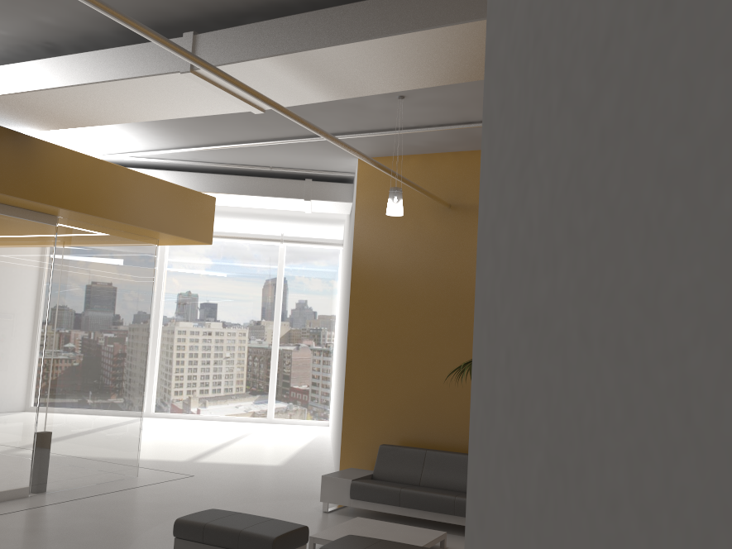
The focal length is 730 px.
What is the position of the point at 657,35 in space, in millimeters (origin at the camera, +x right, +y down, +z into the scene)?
(341, -280, 854)

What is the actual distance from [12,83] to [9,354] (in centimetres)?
317

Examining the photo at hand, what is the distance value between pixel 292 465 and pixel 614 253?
11.2 meters

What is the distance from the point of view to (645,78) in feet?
2.88

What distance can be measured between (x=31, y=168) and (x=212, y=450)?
21.5ft

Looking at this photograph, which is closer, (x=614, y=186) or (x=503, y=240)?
(x=614, y=186)

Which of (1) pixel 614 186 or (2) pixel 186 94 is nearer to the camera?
(1) pixel 614 186

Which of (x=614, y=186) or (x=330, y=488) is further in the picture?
(x=330, y=488)

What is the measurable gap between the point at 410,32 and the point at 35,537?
5.63m

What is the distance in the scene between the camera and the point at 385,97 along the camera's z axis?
24.8 ft

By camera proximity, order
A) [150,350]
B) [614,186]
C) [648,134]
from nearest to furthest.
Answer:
[648,134]
[614,186]
[150,350]

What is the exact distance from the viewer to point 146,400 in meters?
17.4

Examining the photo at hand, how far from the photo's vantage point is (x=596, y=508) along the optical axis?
3.11 feet

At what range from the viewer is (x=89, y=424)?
9298 mm

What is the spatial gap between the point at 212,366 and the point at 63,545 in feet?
36.0

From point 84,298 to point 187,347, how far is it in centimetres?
855

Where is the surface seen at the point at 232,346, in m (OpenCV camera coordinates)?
(-3.20, 1.72, 17.66)

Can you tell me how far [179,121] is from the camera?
884 centimetres

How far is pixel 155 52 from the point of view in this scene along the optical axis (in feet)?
19.5

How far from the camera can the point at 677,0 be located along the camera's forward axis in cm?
81

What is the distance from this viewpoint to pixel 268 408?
17.5 meters

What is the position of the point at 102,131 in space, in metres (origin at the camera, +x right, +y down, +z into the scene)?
(-3.39, -1.84, 9.48)

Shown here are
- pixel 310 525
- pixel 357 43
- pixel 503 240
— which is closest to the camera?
pixel 503 240
